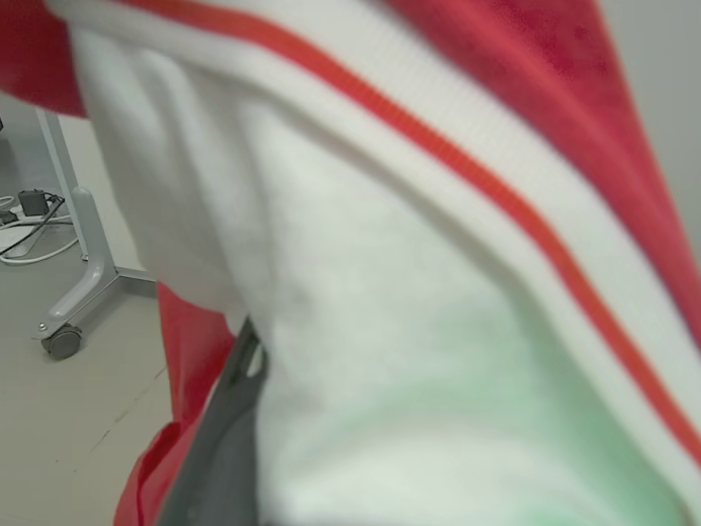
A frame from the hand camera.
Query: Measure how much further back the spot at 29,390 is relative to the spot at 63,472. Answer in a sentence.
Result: The additional distance from the camera to the spot at 29,390, beyond the spot at 63,472, is 11.9 cm.
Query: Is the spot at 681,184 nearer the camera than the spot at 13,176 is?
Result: yes
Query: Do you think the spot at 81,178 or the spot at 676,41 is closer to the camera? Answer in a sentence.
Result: The nearer to the camera, of the spot at 81,178 and the spot at 676,41, is the spot at 676,41.
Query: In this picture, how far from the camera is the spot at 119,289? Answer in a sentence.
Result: Seen from the camera, the spot at 119,289 lies at a depth of 97.2 cm.
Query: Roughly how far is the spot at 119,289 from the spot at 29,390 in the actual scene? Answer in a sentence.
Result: The segment joining the spot at 119,289 and the spot at 29,390 has a length of 28.5 cm.
